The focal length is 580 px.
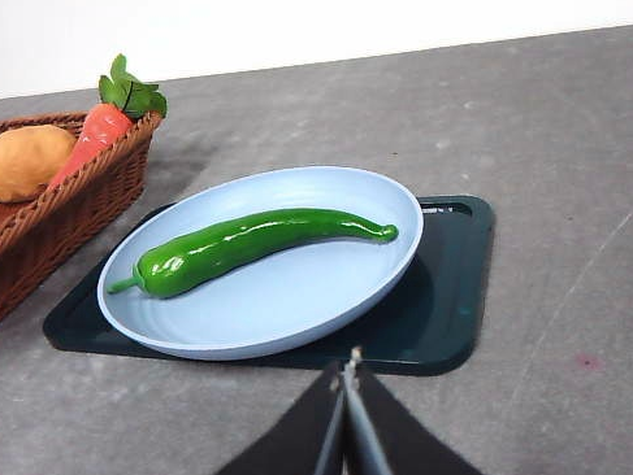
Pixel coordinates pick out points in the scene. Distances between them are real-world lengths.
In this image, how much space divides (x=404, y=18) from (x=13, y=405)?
0.58m

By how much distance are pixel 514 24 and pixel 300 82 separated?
0.25m

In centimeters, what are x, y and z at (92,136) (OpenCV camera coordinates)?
(-17.4, -7.8, 47.3)

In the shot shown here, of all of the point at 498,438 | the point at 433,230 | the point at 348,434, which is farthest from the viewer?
the point at 433,230

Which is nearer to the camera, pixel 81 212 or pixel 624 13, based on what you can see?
pixel 81 212

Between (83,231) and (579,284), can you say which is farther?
(83,231)

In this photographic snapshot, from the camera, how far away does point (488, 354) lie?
283 mm

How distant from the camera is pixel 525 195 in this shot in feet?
1.30

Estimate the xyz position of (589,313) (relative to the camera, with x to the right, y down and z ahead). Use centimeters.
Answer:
(13.9, 3.9, 29.1)

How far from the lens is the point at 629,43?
589 millimetres

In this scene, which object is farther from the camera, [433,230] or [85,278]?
[85,278]

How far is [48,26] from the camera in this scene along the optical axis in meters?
0.83

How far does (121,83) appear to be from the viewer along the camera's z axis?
1.619 feet

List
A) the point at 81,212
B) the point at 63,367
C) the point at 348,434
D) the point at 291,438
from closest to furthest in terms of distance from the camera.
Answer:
the point at 291,438 → the point at 348,434 → the point at 63,367 → the point at 81,212

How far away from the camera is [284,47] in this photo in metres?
0.76

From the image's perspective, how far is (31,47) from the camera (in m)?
0.85

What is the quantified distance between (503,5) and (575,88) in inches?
7.39

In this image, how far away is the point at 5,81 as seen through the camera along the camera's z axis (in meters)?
0.90

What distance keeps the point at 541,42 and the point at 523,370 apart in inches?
19.52

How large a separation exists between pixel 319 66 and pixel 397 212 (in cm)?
42.2

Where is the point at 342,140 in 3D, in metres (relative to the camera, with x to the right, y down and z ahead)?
(0.024, -0.089, 0.541)

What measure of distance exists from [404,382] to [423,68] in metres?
0.47

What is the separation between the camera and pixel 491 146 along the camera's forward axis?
0.47 m
